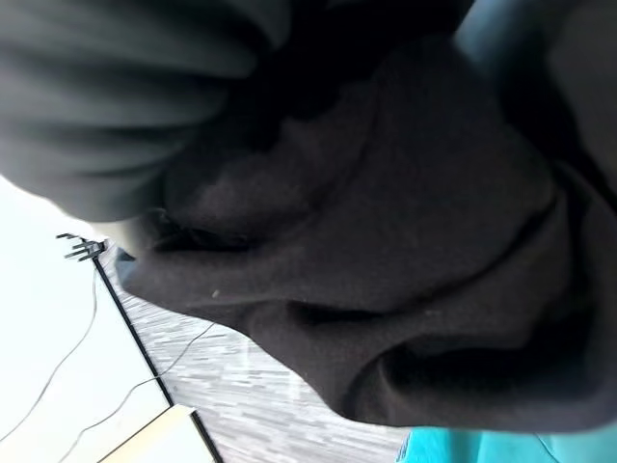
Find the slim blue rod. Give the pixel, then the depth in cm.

I don't see the slim blue rod anywhere in the frame.

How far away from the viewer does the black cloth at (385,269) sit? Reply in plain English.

Approximately 6 cm.

